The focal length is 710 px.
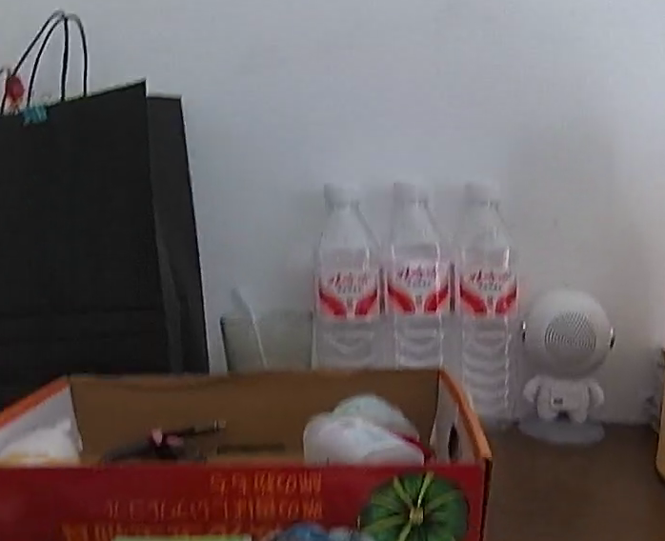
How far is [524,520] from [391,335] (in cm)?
23.4

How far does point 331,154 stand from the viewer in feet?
2.22

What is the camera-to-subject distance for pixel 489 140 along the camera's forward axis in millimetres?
664

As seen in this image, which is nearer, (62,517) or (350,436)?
(62,517)

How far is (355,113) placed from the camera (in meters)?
0.67

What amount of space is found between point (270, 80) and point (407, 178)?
0.16 metres

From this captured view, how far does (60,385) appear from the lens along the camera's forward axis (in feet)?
1.86

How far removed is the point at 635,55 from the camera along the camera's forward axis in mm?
643

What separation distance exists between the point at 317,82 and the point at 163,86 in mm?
152

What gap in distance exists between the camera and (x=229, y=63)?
68.0 centimetres

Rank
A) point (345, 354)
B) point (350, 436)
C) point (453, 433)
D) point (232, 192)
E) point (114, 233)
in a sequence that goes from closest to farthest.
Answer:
point (350, 436) < point (453, 433) < point (114, 233) < point (345, 354) < point (232, 192)

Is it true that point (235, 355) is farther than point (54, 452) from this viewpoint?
Yes

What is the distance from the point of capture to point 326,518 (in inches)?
13.87

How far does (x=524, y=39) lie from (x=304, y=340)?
1.205 ft

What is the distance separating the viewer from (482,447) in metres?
0.37

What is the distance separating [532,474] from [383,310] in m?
0.20

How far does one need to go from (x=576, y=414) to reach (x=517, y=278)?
5.44 inches

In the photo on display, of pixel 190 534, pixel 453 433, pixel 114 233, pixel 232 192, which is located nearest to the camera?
pixel 190 534

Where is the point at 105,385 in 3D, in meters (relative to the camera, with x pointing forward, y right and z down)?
(0.579, -0.194, 0.094)

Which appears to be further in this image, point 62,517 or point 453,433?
point 453,433

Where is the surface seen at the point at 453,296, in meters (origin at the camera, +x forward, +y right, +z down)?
(0.629, 0.107, 0.020)

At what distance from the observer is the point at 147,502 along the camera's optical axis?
355 mm

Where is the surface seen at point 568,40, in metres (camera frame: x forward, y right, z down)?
(0.649, 0.231, -0.237)
